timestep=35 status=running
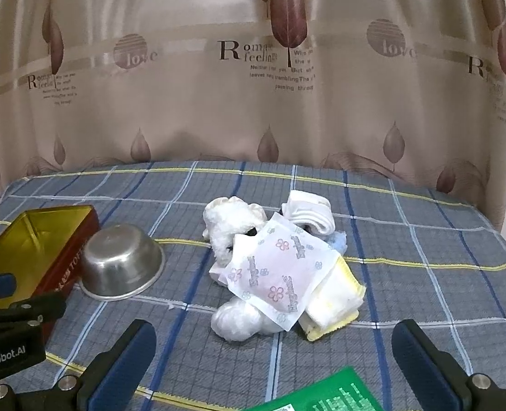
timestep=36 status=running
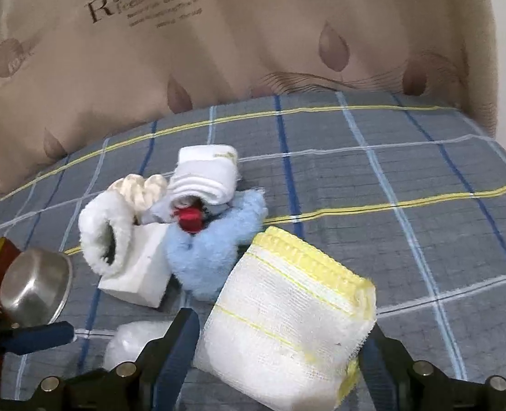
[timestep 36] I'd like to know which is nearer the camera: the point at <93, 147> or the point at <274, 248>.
the point at <274, 248>

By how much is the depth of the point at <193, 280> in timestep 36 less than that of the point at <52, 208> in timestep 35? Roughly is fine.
19 centimetres

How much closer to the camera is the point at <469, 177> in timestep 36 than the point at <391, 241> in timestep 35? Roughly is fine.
13 centimetres

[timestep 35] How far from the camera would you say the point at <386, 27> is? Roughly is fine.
42 centimetres

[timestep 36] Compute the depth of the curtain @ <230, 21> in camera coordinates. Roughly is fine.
37 centimetres

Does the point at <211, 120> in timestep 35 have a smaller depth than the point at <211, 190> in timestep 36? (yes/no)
no

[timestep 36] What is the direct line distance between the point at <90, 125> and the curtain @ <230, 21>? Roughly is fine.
31 centimetres

